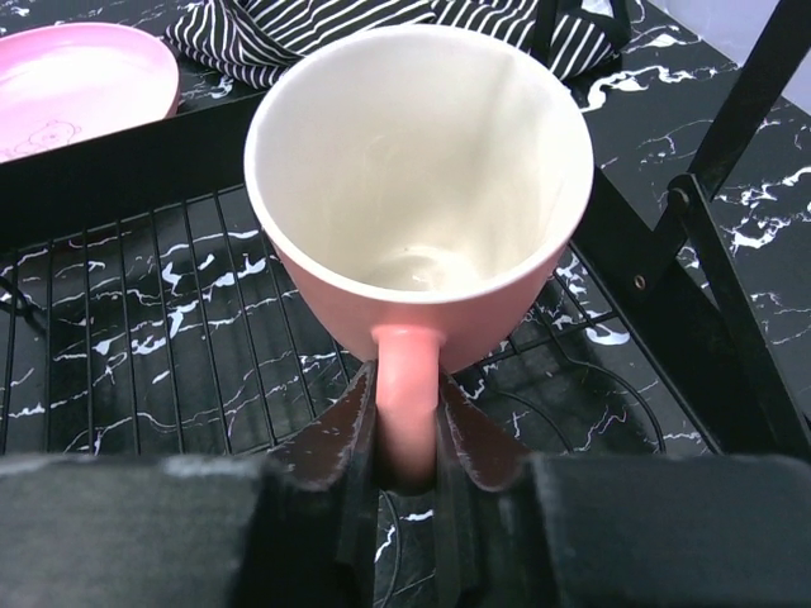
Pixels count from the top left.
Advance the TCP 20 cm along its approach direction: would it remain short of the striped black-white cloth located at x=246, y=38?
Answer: Yes
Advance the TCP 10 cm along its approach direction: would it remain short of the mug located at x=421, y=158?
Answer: No
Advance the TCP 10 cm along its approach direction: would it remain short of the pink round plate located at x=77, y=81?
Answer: Yes
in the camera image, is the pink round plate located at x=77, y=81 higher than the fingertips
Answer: Yes
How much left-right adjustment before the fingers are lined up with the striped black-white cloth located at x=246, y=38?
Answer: Left 10.4 cm
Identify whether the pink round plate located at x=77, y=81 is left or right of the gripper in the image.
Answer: Left
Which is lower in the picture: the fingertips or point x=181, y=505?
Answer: Point x=181, y=505
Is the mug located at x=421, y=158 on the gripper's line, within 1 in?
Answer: No
